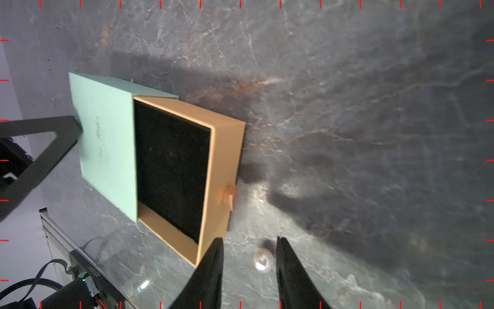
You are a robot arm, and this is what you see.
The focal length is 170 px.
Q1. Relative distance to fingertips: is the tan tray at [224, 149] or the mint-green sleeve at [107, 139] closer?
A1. the tan tray

